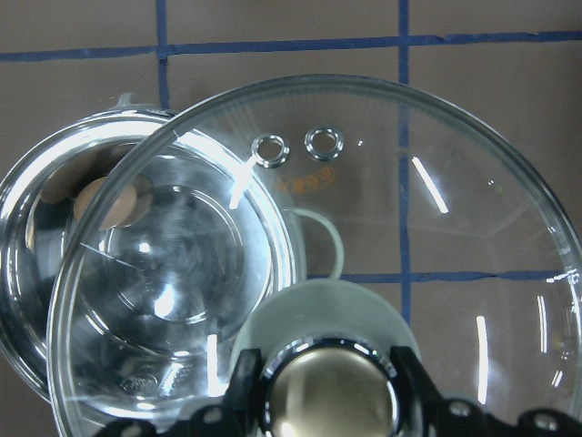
<question>How far from the camera would you say the surface at <9, 260> is?</question>
<answer>Approximately 12.9 inches</answer>
<question>Which is closest to the camera between the surface at <284, 26> and the surface at <138, 113>?</question>
<answer>The surface at <138, 113></answer>
<question>What's the distance to the surface at <70, 270> from the camera position?</question>
<answer>Approximately 7.6 inches</answer>
<question>distance from the surface at <70, 270> to the surface at <9, 260>?</question>
<answer>Approximately 7.1 inches</answer>
<question>What's the depth to the surface at <147, 85>?</question>
<answer>Approximately 16.9 inches</answer>
<question>depth of the surface at <19, 422></question>
<answer>Approximately 18.5 inches</answer>
<question>Quick sanity check: the surface at <423, 60> more than 30 inches out from the camera?</question>
<answer>No</answer>
